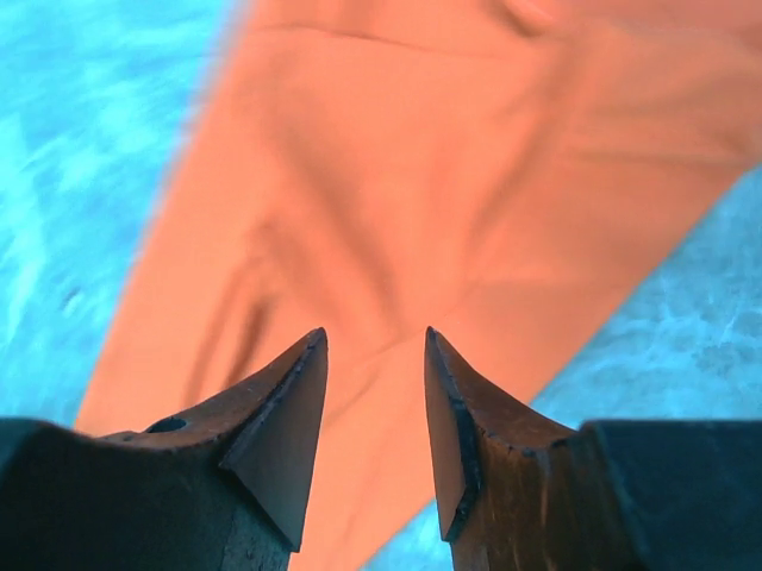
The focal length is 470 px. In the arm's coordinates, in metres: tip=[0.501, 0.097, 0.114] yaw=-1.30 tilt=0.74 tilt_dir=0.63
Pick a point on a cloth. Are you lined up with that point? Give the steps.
Cloth: pixel (478, 169)
Spot straight below the gripper: (438, 285)
Gap right in the image ~ 0.019 m
Gap up in the image ~ 0.057 m
Image right, in the arm's axes = (cos(yaw), sin(yaw)) = (cos(-1.30), sin(-1.30)) = (0.267, -0.964)
Image up, in the arm's axes = (-sin(yaw), cos(yaw)) = (0.964, 0.267)
Move = gap right * image right + gap up * image up = 0.019 * (0.267, -0.964) + 0.057 * (0.964, 0.267) = (0.060, -0.003) m
Target = tip + move = (0.501, 0.097) + (0.060, -0.003) = (0.561, 0.094) m
Distance to move = sqrt(0.060**2 + (-0.003)**2) = 0.060 m
Lined up (within 0.02 m)? 0.060 >= 0.02, so no
